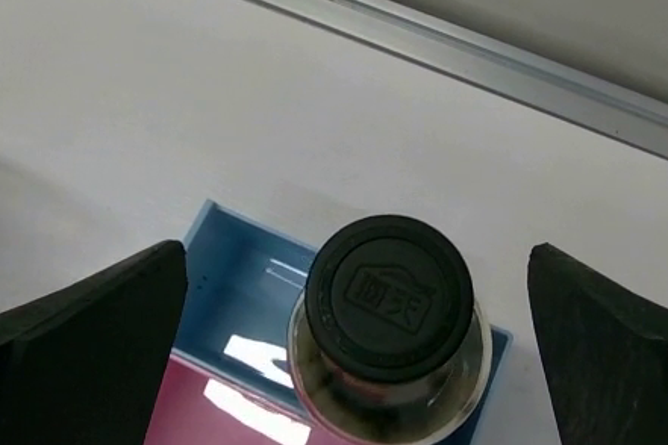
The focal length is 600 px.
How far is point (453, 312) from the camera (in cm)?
10.7
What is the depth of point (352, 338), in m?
0.11
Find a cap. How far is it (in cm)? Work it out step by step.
Position in the image: (388, 297)
Endpoints: (305, 298), (473, 298)
Size in the image = 473 − 305 = 168 px
Actual size ≈ 3.1 cm
Depth = focal length × actual size ÷ size in the image = 600 × 3.1 ÷ 168 = 11.1 cm
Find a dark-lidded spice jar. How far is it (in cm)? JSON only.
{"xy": [388, 327], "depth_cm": 10.7}
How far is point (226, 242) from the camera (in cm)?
33.4
